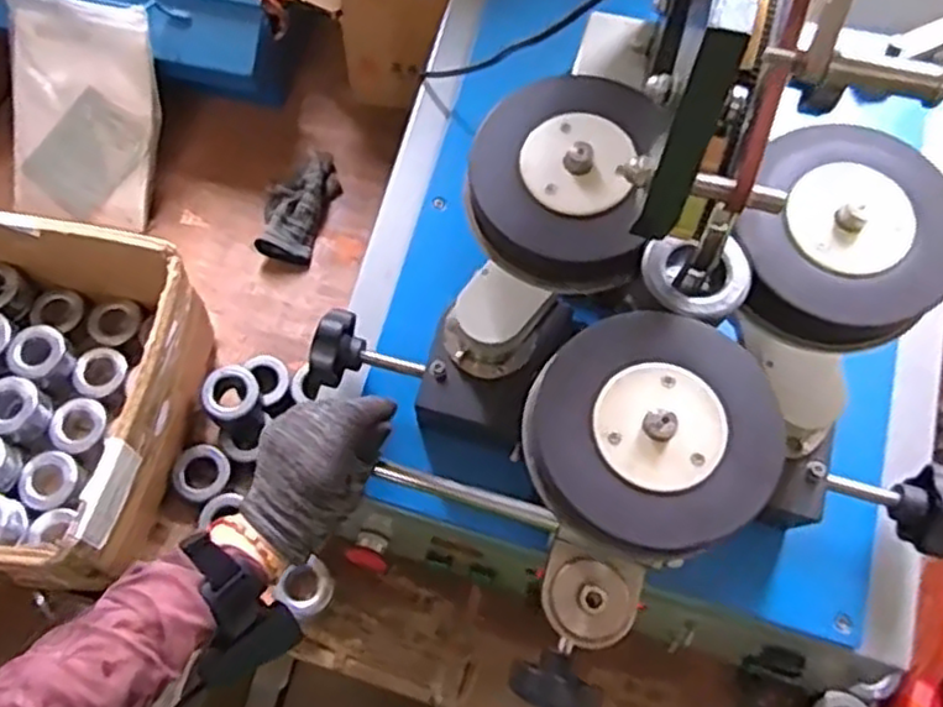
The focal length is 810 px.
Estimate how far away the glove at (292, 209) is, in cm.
102.1
